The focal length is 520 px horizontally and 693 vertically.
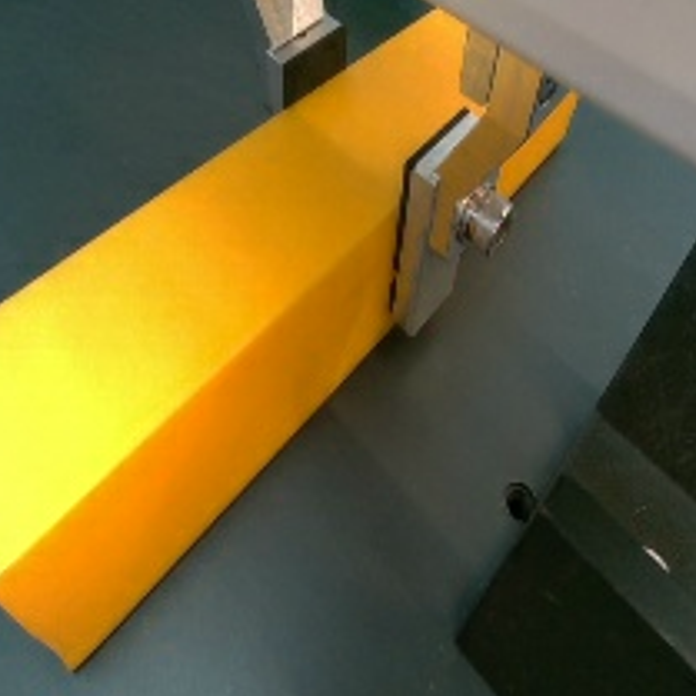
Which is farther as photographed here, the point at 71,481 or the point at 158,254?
the point at 158,254

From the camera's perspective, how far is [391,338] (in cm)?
14.8

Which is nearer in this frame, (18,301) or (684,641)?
(684,641)

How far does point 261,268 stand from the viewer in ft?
0.333

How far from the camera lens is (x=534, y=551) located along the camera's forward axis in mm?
77

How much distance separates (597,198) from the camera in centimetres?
18.6

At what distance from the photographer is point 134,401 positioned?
84 mm

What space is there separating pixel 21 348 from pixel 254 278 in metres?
0.042

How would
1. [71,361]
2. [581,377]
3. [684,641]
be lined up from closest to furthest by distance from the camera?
[684,641] < [71,361] < [581,377]

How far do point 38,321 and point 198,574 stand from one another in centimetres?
5.1

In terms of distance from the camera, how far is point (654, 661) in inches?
2.69

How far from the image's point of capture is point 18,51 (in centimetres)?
19.9

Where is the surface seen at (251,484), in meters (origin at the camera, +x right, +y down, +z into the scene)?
(-0.023, 0.024, 0.123)

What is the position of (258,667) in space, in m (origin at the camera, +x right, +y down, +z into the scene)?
(-0.018, 0.048, 0.104)

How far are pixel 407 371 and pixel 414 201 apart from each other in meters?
0.044

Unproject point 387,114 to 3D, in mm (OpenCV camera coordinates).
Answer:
(10, -44, 130)

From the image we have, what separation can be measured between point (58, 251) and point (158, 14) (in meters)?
0.111

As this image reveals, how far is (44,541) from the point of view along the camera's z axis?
0.242 ft

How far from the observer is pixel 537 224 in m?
0.176

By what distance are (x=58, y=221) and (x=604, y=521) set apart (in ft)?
0.520

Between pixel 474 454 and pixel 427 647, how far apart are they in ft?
0.126

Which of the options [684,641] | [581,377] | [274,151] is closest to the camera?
[684,641]

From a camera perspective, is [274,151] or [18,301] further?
[274,151]
